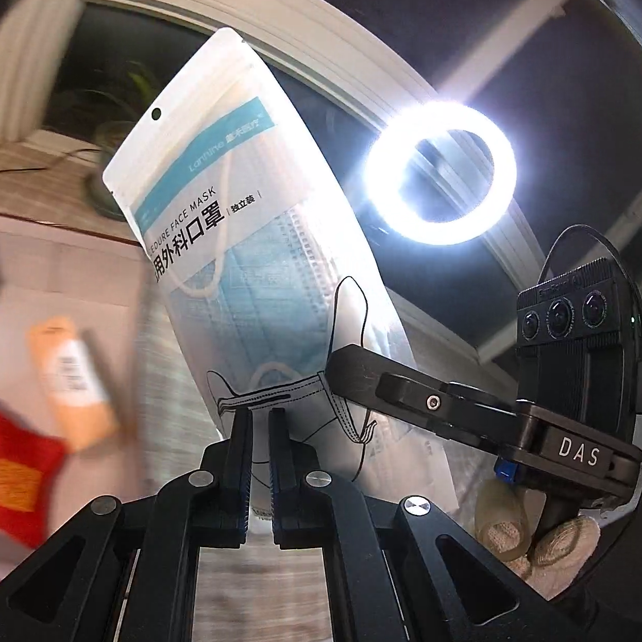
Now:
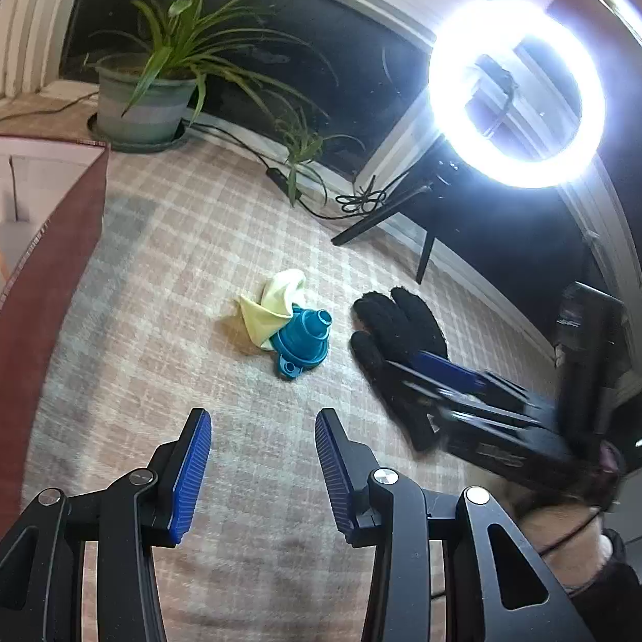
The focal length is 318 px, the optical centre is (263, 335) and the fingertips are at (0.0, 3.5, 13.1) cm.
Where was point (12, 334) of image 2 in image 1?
[131, 407]
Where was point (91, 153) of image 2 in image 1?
[133, 249]
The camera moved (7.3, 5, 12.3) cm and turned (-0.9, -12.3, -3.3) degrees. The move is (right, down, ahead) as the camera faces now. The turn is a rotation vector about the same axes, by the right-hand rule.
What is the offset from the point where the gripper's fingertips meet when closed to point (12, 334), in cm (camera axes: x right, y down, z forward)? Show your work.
Match in image 1: (131, 407)
Lens distortion: too large to triangulate
Depth ≈ 12.2 cm
Right of the camera ≈ -12.6 cm
Down from the camera ≈ -0.1 cm
Offset = (right, down, depth) − fingertips = (-12.6, -0.1, 12.2) − (0.0, 3.5, 13.1) = (-12.6, -3.6, -0.9) cm
Is that point where the fingertips would close? no
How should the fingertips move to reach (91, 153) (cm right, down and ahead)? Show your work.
Match in image 1: (133, 249)
Lens distortion: too large to triangulate
Depth ≈ 18.9 cm
Right of the camera ≈ -13.3 cm
Down from the camera ≈ -14.1 cm
Offset = (right, down, depth) − fingertips = (-13.3, -14.1, 18.9) − (0.0, 3.5, 13.1) = (-13.3, -17.6, 5.8) cm
Is that point where the fingertips would close? no
